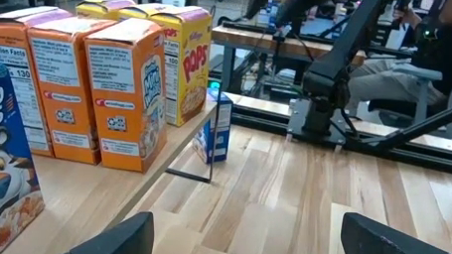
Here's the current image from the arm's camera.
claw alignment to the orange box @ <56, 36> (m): 0.14 to the left and 0.07 up
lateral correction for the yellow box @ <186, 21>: left
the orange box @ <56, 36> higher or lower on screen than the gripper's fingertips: higher
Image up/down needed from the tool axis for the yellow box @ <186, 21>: up
